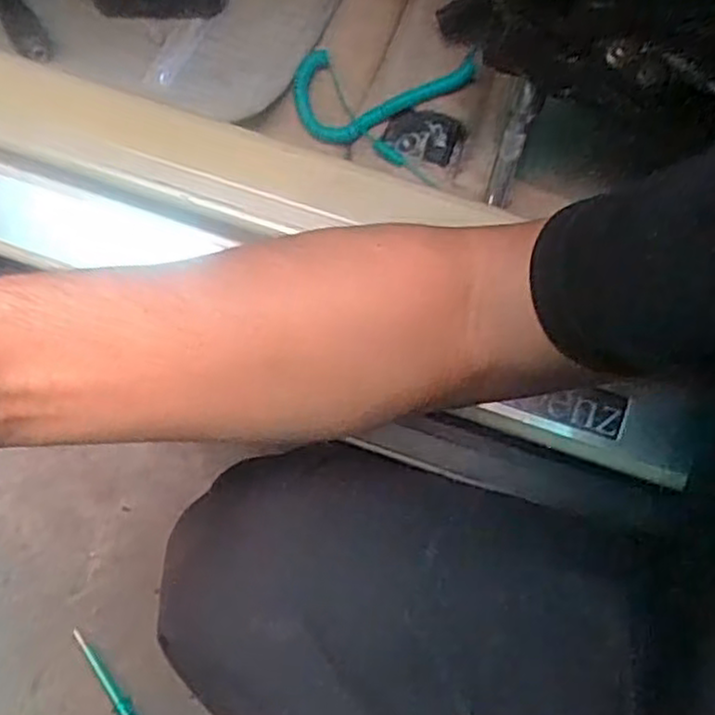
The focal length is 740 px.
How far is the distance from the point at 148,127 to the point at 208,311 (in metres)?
0.195

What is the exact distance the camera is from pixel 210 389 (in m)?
0.272

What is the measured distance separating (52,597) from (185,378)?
518mm

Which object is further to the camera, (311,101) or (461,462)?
(311,101)

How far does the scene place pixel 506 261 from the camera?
31.8 cm

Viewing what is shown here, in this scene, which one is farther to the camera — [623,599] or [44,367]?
[623,599]

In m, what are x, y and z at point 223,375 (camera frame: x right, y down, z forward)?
(-0.050, 0.006, 0.273)

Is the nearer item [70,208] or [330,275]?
[330,275]

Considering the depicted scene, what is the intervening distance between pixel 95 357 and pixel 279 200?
0.189 metres

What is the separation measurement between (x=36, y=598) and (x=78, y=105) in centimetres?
47.5

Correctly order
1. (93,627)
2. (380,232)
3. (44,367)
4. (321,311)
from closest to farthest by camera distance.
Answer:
(44,367)
(321,311)
(380,232)
(93,627)

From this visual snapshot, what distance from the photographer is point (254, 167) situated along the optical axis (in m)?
0.407

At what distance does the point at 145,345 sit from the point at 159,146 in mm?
199

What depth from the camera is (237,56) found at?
21.94 inches

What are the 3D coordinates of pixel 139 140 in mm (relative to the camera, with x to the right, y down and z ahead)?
(-123, -122, 409)

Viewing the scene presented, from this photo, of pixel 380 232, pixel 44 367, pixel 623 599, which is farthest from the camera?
pixel 623 599

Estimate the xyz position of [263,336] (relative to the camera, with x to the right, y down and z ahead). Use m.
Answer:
(-0.035, -0.008, 0.277)

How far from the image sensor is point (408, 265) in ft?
1.006

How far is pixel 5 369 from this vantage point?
22.4 cm

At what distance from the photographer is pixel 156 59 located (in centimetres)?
54.8

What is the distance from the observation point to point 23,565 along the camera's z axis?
2.272 ft

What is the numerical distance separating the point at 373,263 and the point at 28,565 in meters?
0.555

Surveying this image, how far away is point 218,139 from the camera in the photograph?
414mm
